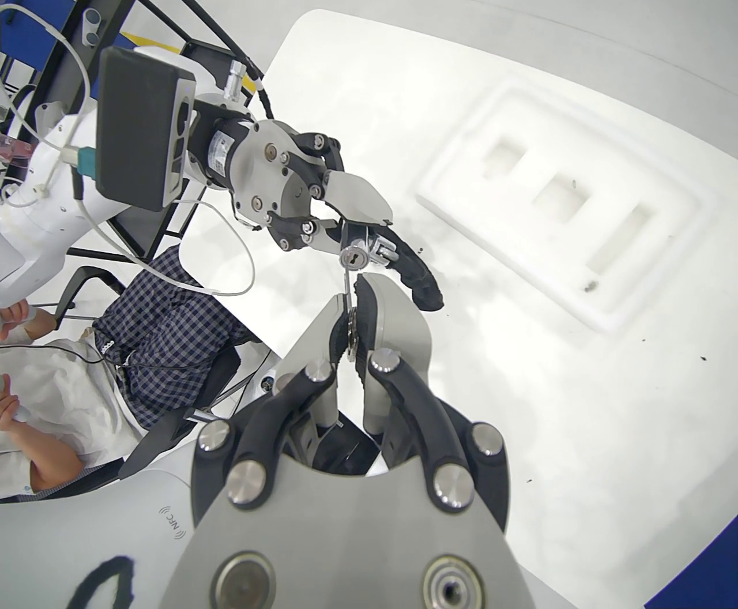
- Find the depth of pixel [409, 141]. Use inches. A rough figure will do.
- 17 inches
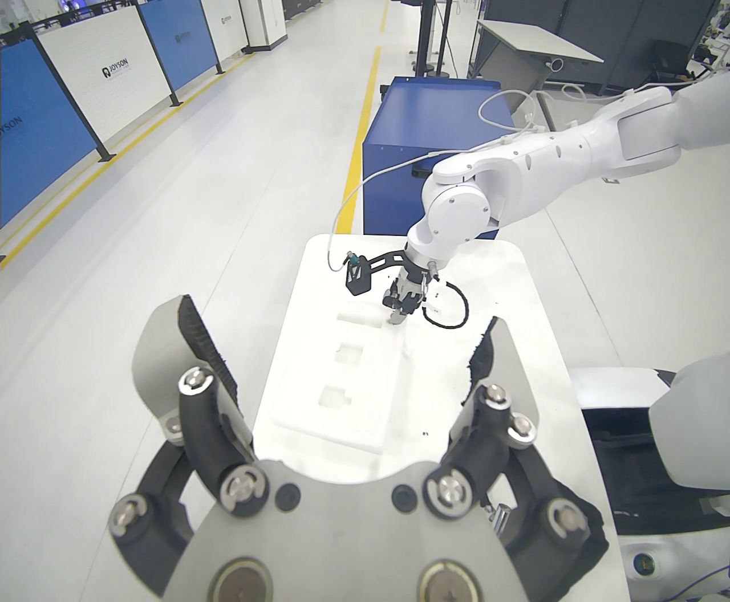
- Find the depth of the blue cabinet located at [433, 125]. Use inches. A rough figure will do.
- 30 inches
